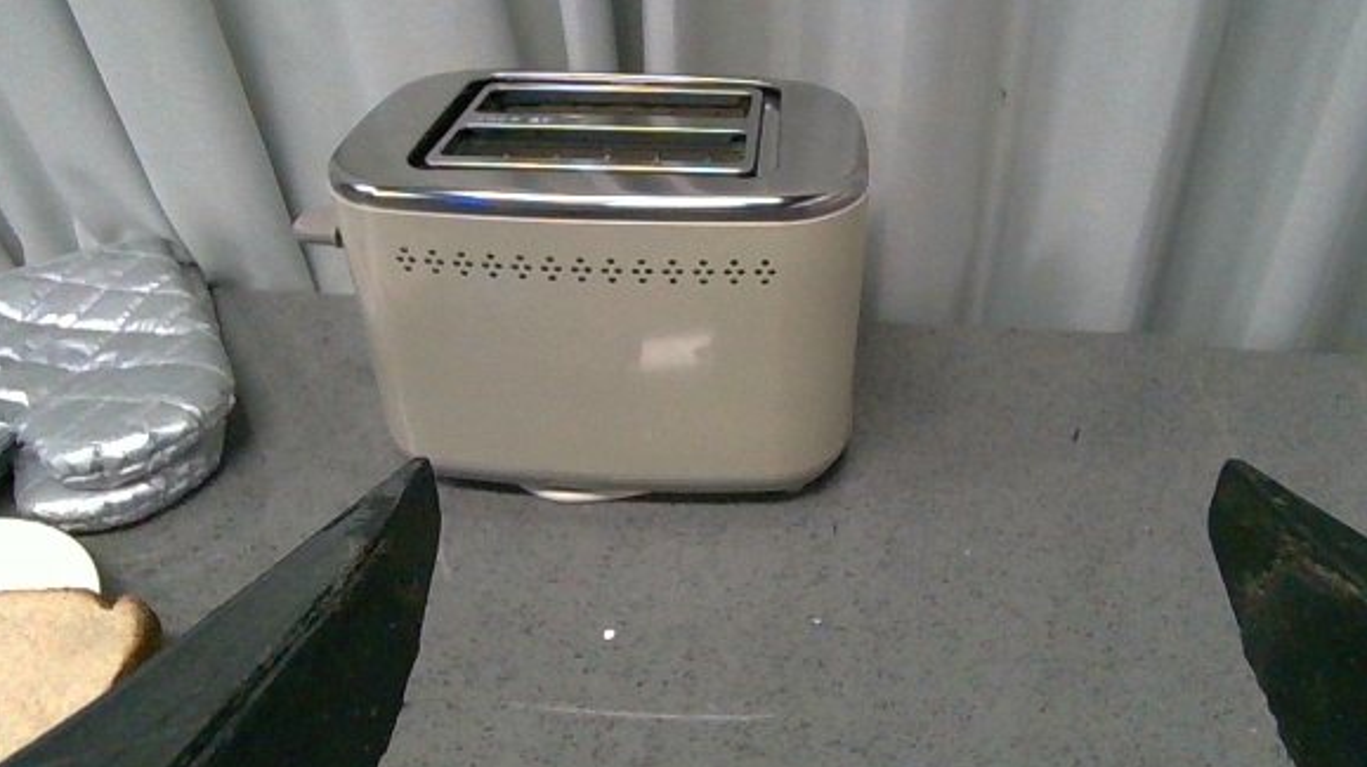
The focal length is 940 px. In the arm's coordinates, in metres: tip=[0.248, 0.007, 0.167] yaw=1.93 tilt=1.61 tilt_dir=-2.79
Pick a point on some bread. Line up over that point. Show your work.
Bread: pixel (53, 650)
Going straight down, the gripper lands: below the picture
Gap right in the picture ≈ -0.309 m
Gap up in the picture ≈ 0.202 m
Picture right, in the arm's axes = (cos(yaw), sin(yaw)) = (cos(1.93), sin(1.93)) = (-0.352, 0.936)
Picture up, in the arm's axes = (-sin(yaw), cos(yaw)) = (-0.936, -0.352)
Move = gap right · picture right + gap up · picture up = -0.309 · (-0.352, 0.936) + 0.202 · (-0.936, -0.352) = (-0.080, -0.360) m
Target = tip + move = (0.248, 0.007) + (-0.080, -0.360) = (0.168, -0.353) m
Distance to move = √((-0.080)² + (-0.360)²) = 0.369 m
Lined up before the move (within 0.02 m)? 0.369 ≥ 0.02, so no
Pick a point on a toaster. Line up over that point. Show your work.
Toaster: pixel (610, 267)
Going straight down, the gripper lands: below the picture
Gap right in the picture ≈ -0.064 m
Gap up in the picture ≈ 0.286 m
Picture right, in the arm's axes = (cos(yaw), sin(yaw)) = (cos(1.93), sin(1.93)) = (-0.352, 0.936)
Picture up, in the arm's axes = (-sin(yaw), cos(yaw)) = (-0.936, -0.352)
Move = gap right · picture right + gap up · picture up = -0.064 · (-0.352, 0.936) + 0.286 · (-0.936, -0.352) = (-0.245, -0.161) m
Target = tip + move = (0.248, 0.007) + (-0.245, -0.161) = (0.003, -0.154) m
Distance to move = √((-0.245)² + (-0.161)²) = 0.293 m
Lined up before the move (within 0.02 m)? 0.293 ≥ 0.02, so no
